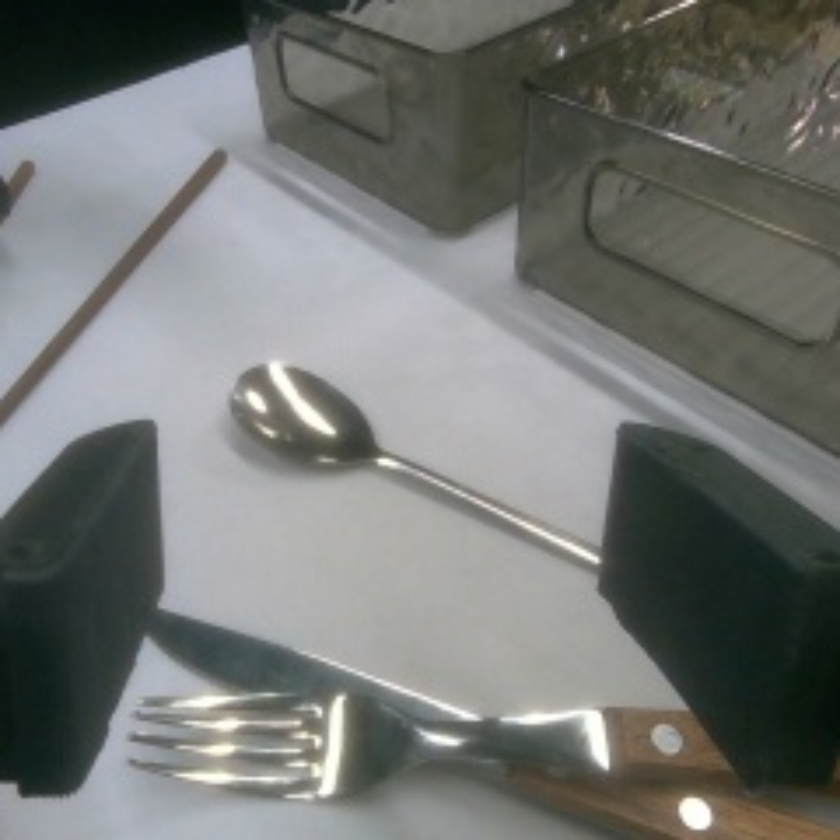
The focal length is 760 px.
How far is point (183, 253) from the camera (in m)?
0.34
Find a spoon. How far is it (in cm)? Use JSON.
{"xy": [292, 411], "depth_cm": 24.8}
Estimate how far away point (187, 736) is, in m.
0.19
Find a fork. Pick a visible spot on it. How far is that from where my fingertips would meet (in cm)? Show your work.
Where the fingertips would meet: at (374, 464), depth ≈ 11.2 cm
Fork: at (274, 743), depth ≈ 18.1 cm
Ahead = object depth − fingertip depth = 18.1 − 11.2 = 6.9 cm
Right of the fingertips ≈ -1.8 cm
Down from the fingertips ≈ 7.1 cm
Distance = √(ahead² + right² + down²) = √(6.9² + (-1.8)² + 7.1²) = 10.1 cm
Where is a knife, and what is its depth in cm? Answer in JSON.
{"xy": [666, 796], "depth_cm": 15.5}
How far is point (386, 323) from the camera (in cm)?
28.9
